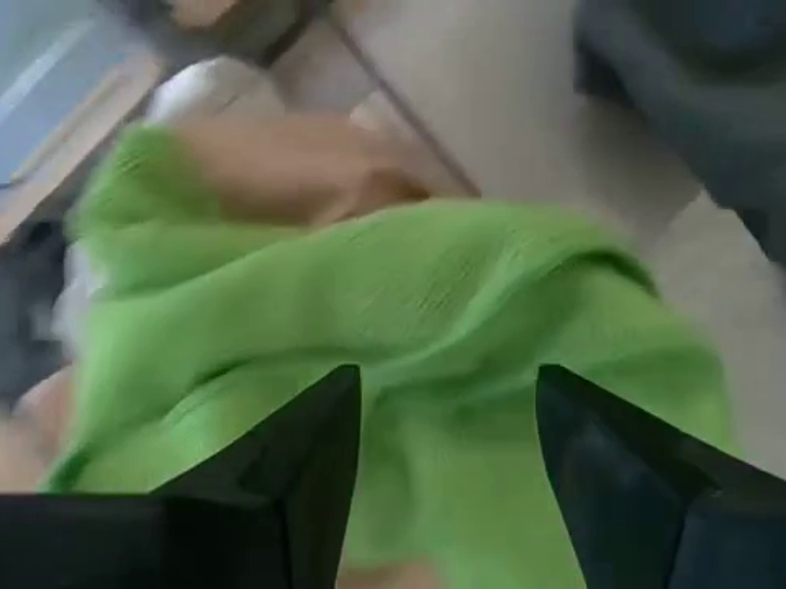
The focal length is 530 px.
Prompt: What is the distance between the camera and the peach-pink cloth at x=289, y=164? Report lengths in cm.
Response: 16.5 centimetres

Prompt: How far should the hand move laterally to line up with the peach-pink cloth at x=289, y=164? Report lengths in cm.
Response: left 4.7 centimetres

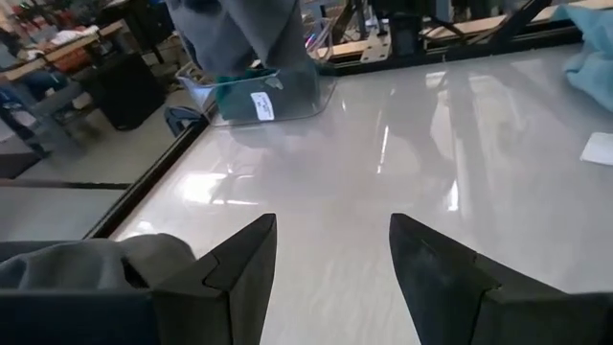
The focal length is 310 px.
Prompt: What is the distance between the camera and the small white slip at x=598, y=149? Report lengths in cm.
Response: 30.3 centimetres

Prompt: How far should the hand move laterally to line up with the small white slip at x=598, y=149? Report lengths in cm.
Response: right 27.5 centimetres

